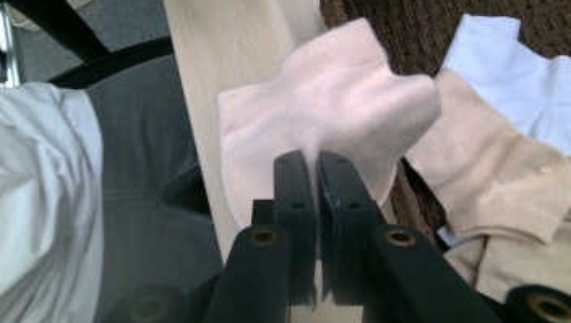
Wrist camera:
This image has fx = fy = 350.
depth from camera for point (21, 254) about 13.3 inches
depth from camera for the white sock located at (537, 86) about 11.3 inches
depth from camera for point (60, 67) about 50.0 inches
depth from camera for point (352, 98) about 5.4 inches
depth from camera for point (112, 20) about 49.6 inches
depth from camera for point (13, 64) about 51.6 inches
